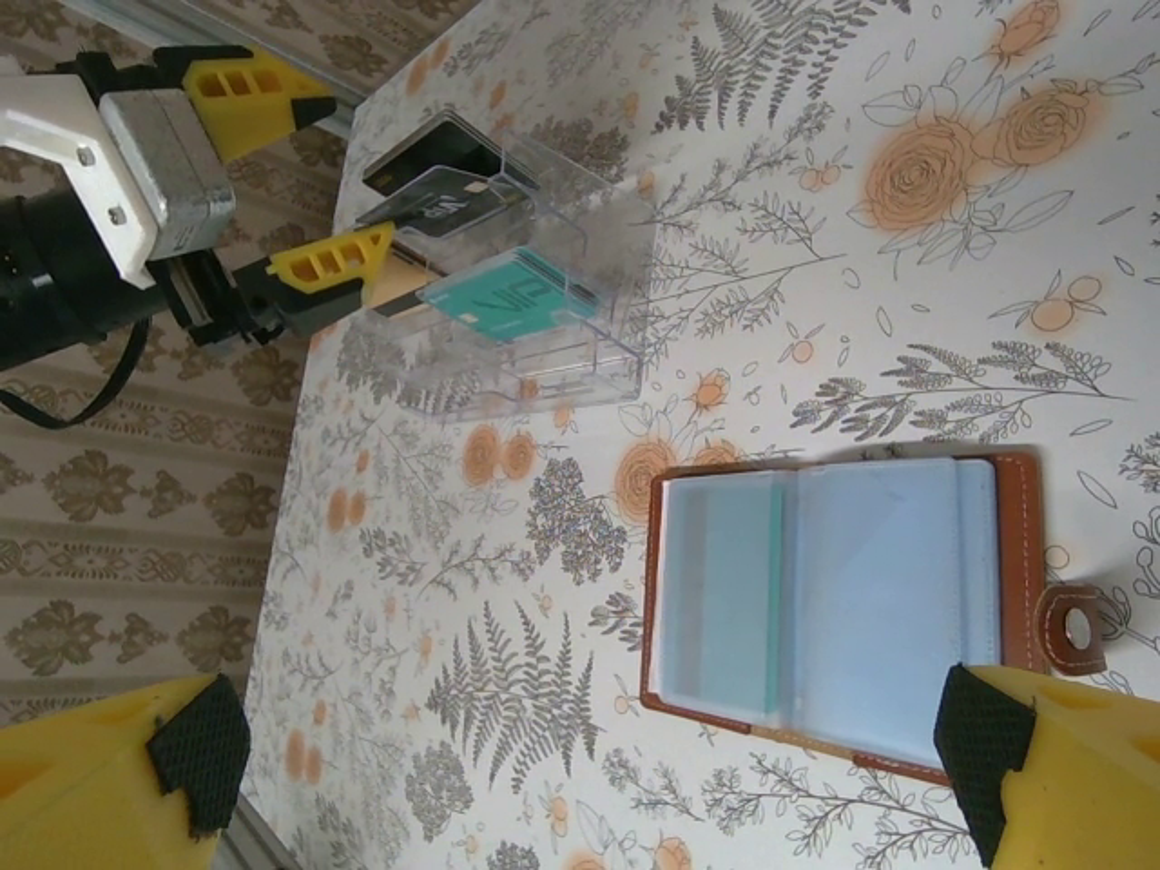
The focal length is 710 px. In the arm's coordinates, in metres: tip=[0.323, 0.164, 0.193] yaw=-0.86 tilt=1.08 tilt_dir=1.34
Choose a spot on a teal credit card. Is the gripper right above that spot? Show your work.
Teal credit card: at (513, 298)
Going straight down, the gripper lands at: (1042, 686)
Offset right in the picture ≈ -0.179 m
Offset up in the picture ≈ 0.189 m
Picture right, in the arm's axes = (cos(yaw), sin(yaw)) = (cos(-0.86), sin(-0.86)) = (0.652, -0.758)
Picture up, in the arm's axes = (-sin(yaw), cos(yaw)) = (0.758, 0.652)
Move = offset right * picture right + offset up * picture up = -0.179 * (0.652, -0.758) + 0.189 * (0.758, 0.652) = (0.027, 0.259) m
Goal = tip + move = (0.323, 0.164) + (0.027, 0.259) = (0.350, 0.423) m
Distance to move = sqrt(0.027^2 + 0.259^2) = 0.260 m
Lined up (within 0.02 m)? 0.260 >= 0.02, so no
